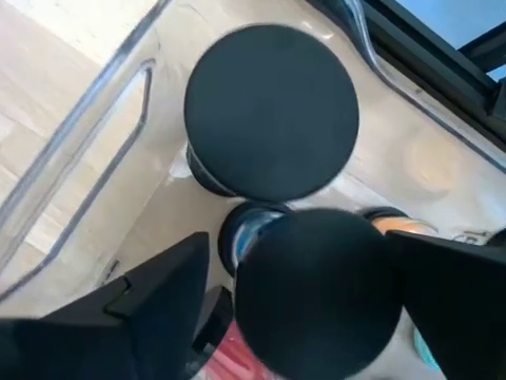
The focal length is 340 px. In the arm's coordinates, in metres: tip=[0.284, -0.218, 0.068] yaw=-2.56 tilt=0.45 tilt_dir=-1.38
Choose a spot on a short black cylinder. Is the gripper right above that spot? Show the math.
Short black cylinder: at (317, 277)
Spot straight below the gripper: (301, 247)
Error right in the image ≈ -0.002 m
Error up in the image ≈ -0.006 m
Image right, in the arm's axes = (cos(yaw), sin(yaw)) = (cos(-2.56), sin(-2.56)) = (-0.836, -0.549)
Image up, in the arm's axes = (-sin(yaw), cos(yaw)) = (0.549, -0.836)
Move = error right × image right + error up × image up = -0.002 × (-0.836, -0.549) + (-0.006) × (0.549, -0.836) = (-0.002, 0.006) m
Target = tip + move = (0.284, -0.218) + (-0.002, 0.006) = (0.282, -0.212) m
Length of the move = √((-0.002)² + 0.006²) = 0.006 m
Lined up (within 0.02 m)? 0.006 < 0.02, so yes
